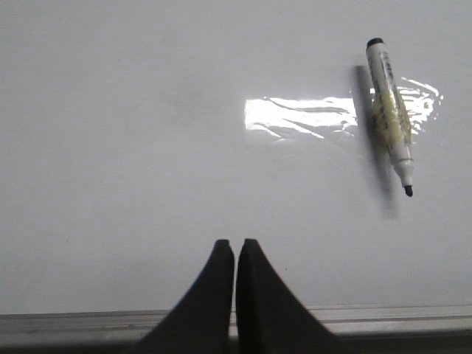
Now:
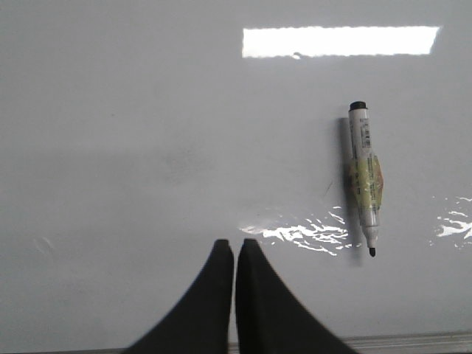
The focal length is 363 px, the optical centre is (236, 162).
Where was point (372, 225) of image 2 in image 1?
[405, 158]
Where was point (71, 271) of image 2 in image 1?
[57, 216]
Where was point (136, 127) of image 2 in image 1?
[141, 72]
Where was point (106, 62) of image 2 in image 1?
[113, 13]
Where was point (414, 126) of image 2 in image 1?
[436, 74]
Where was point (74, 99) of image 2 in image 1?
[77, 45]
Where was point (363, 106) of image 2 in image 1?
[381, 42]
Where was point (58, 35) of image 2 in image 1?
out of view
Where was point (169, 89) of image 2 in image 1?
[176, 38]
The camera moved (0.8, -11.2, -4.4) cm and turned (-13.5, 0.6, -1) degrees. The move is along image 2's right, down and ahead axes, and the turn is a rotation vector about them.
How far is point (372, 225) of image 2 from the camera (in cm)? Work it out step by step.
Match in image 1: (405, 158)
Lens distortion: small
Without the rotation = (405, 158) rotated by (13.5, -0.6, 1) degrees = (406, 74)
Shift in y = 74 - 225 = -151 px
Pixels from centre = 74 - 162 = -88 px
Depth = (focal length * move down - pixels from centre * move ahead) / shift = (363 * (-11.2) - (-88) * (-4.4)) / (-151) = (-4065.6 - 387.2) / (-151) = -4452.8 / (-151) = 29.5 cm
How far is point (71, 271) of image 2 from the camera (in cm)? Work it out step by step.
Match in image 1: (57, 216)
Lens distortion: small
Without the rotation = (57, 216) rotated by (13.5, -0.6, 1) degrees = (53, 127)
Shift in y = 127 - 271 = -144 px
Pixels from centre = 127 - 162 = -35 px
Depth = (focal length * move down - pixels from centre * move ahead) / shift = (363 * (-11.2) - (-35) * (-4.4)) / (-144) = (-4065.6 - 154) / (-144) = -4219.6 / (-144) = 29.3 cm
